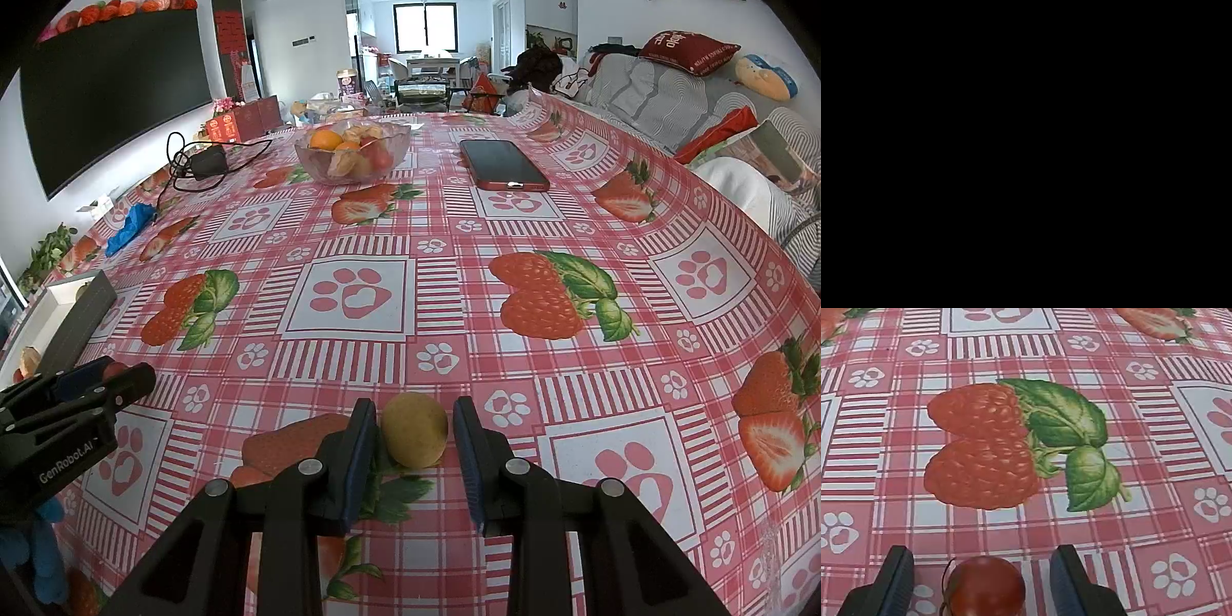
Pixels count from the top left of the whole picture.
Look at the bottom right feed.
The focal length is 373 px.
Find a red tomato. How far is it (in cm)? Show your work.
Location: (986, 591)
Edge pixels: (941, 590), (1025, 595)
Apparent size = √((1025 − 941)² + (595 − 590)²) = 84 px
Real size ≈ 2.5 cm
Distance from the camera = focal length × real size ÷ apparent size = 373 × 2.5 ÷ 84 = 11.1 cm
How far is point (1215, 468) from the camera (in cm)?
15.2
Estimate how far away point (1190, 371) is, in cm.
20.0
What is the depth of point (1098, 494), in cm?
14.5
